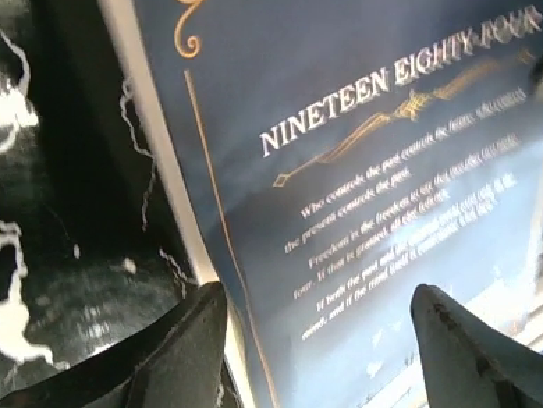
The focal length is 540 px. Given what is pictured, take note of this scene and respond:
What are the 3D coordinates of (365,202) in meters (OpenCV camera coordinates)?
(0.027, 0.000, 0.156)

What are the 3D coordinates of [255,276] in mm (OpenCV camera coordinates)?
(-4, 19, 144)

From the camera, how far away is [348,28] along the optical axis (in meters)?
0.130

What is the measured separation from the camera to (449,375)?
0.346 feet

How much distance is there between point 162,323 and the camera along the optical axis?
10.9cm

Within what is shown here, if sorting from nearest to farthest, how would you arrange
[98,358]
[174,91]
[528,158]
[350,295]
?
1. [98,358]
2. [174,91]
3. [350,295]
4. [528,158]

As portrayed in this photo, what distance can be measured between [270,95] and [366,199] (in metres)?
0.047

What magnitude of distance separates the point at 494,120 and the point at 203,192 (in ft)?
0.338

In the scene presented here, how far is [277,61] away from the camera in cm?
12.4

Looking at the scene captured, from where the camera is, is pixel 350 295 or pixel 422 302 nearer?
pixel 422 302

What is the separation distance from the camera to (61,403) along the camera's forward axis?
6.8 cm

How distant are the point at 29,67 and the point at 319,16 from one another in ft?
0.207

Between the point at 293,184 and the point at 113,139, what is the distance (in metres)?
0.045

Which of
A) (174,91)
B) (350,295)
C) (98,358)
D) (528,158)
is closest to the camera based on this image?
(98,358)

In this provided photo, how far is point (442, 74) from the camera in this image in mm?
153

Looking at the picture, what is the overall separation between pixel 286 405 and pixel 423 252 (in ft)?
0.223

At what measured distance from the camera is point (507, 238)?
0.209 m

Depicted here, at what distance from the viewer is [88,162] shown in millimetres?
134

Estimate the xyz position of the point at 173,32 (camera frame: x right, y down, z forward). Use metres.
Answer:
(-0.019, -0.034, 0.111)

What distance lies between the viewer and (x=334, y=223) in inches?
6.00

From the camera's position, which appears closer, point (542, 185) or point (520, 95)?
point (520, 95)

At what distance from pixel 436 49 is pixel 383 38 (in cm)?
2.1

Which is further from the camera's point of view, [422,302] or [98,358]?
[422,302]
